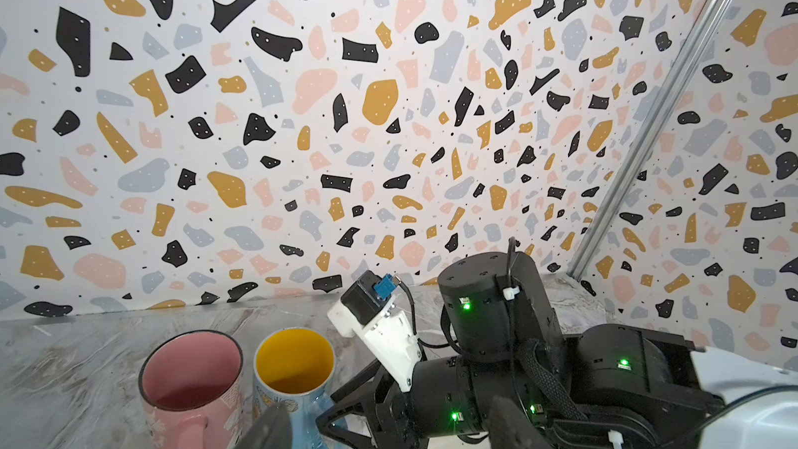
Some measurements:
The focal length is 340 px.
Operator: What left-right shift would put the TCP in line with the pink mug @ (190, 393) (inches)?
Robot: 8.5 in to the left
Operator: 4 in forward along the gripper axis — would that still leave it short of the pink mug @ (190, 393)? Yes or no?
Robot: yes
